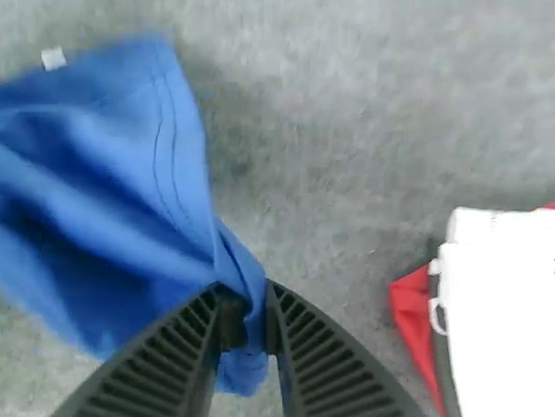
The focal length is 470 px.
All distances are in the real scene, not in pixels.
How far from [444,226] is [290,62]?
16.2 cm

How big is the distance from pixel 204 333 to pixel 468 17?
0.351 metres

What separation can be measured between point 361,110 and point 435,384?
193 mm

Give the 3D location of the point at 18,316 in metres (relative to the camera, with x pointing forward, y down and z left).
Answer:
(0.300, 0.069, 0.165)

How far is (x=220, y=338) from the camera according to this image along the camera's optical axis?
0.122 meters

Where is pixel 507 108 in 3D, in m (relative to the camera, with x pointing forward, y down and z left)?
(0.357, -0.076, -0.176)

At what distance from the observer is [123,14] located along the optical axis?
1.113 ft

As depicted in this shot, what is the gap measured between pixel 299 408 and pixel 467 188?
0.294 metres

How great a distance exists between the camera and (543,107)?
361 mm

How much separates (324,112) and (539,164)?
0.554 feet

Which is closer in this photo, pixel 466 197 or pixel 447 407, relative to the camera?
pixel 447 407

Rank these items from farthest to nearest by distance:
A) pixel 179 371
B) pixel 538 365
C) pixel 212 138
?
pixel 212 138, pixel 538 365, pixel 179 371

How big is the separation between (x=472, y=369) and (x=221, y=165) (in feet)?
0.664

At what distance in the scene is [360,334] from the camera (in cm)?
31.3

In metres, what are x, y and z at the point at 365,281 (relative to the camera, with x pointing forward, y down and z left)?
(0.319, 0.050, -0.061)

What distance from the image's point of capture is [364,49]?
351 millimetres

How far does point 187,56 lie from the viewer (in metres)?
0.339

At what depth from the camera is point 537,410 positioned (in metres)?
0.264

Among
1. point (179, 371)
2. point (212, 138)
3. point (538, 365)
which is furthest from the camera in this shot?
point (212, 138)

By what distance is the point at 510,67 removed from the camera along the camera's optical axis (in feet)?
1.192

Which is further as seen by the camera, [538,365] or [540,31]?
[540,31]

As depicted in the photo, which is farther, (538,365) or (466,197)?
(466,197)

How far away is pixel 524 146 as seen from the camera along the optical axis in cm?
35.3
